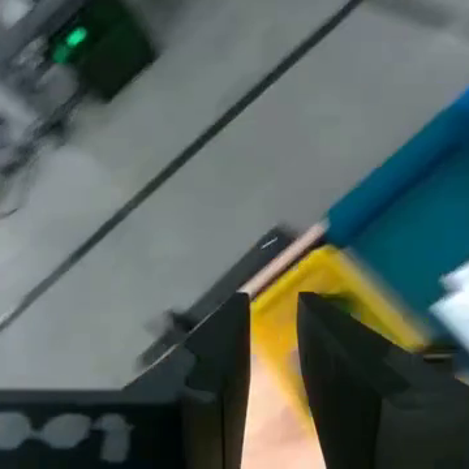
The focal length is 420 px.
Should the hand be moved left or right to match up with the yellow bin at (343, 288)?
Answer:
right
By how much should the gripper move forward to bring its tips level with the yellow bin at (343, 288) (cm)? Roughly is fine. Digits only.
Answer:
28
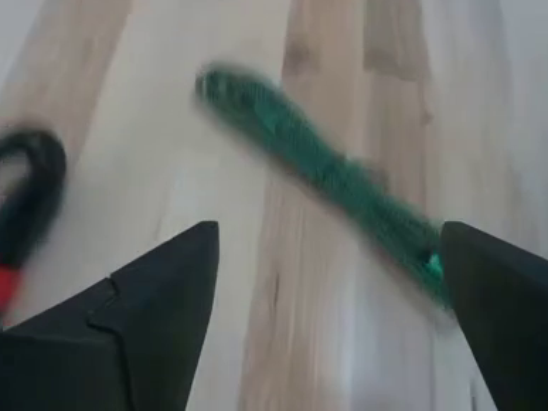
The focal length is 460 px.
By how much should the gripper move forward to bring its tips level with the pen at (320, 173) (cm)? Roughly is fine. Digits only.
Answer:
10
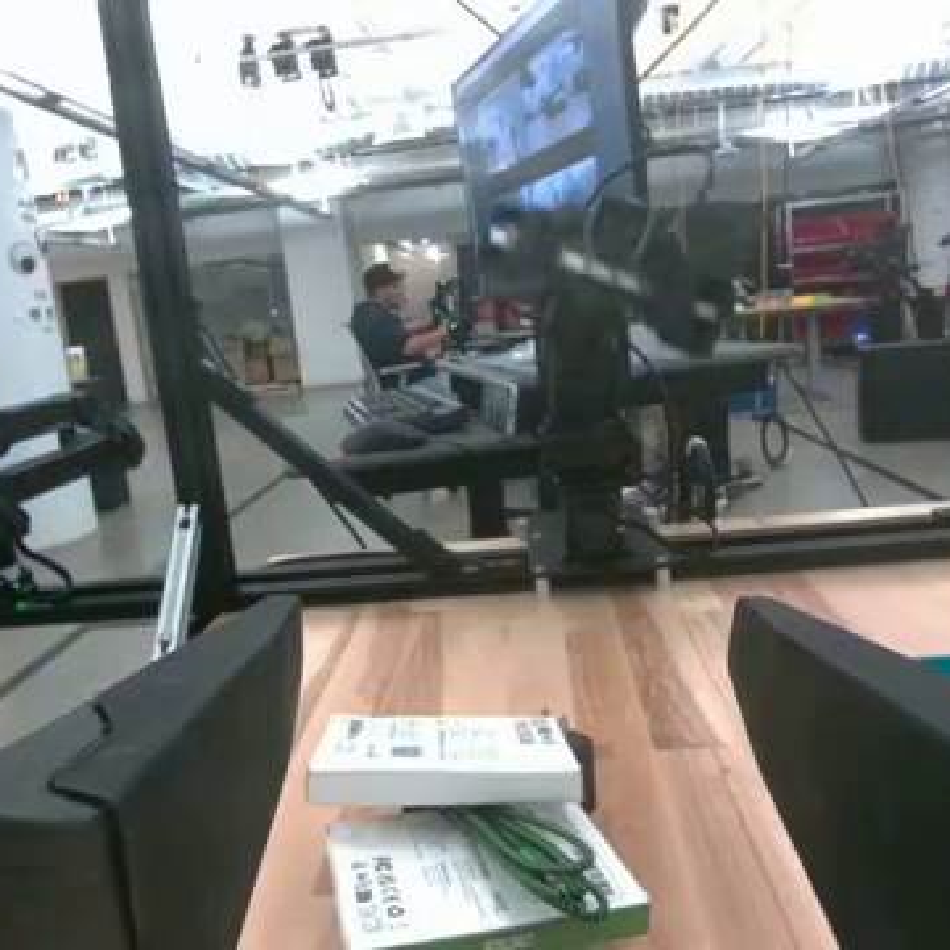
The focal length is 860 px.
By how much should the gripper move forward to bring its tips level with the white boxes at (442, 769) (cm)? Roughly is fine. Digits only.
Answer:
20
